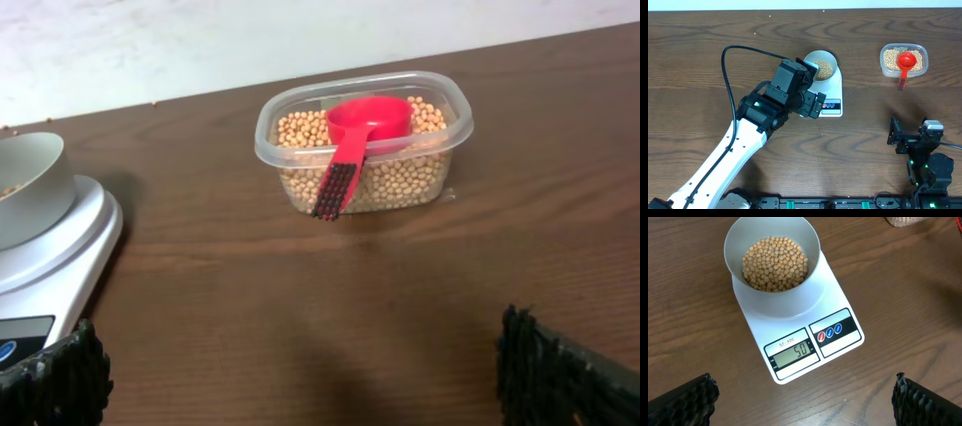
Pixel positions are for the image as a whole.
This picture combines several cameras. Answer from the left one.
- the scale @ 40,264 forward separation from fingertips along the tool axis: 17.9 centimeters
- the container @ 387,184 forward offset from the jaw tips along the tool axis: 20.9 centimeters
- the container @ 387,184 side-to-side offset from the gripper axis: Right by 6.9 centimeters
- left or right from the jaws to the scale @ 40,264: Left
